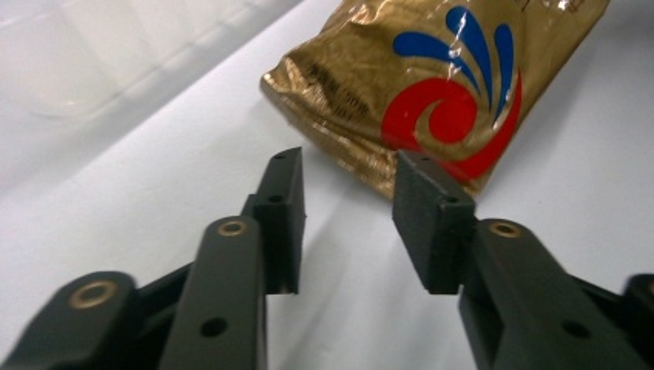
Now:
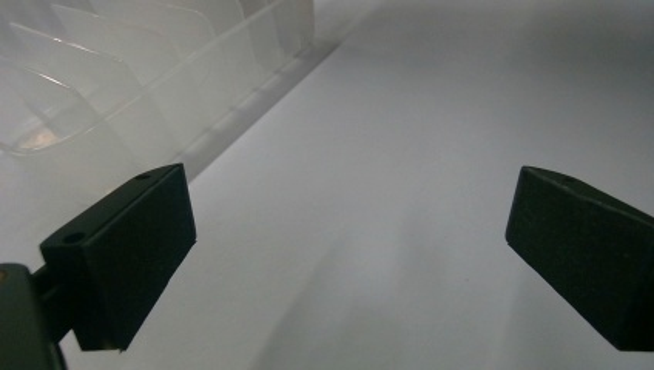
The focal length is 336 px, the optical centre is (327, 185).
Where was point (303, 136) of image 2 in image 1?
hidden
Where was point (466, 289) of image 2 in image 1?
hidden
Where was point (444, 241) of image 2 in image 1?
hidden
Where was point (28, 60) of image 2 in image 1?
out of view
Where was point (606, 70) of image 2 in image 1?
[630, 32]
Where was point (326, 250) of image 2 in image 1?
[322, 192]
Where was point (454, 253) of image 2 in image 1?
hidden
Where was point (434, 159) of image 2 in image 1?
hidden
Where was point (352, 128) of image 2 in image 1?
hidden
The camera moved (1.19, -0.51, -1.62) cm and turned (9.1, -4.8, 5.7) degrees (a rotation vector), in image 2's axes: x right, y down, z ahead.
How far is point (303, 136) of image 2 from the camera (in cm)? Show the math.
Same point in image 1: hidden, so can't triangulate
Depth by eye ≈ 21.3 cm
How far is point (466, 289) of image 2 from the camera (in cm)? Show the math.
Same point in image 1: hidden, so can't triangulate
Depth by eye ≈ 13.9 cm
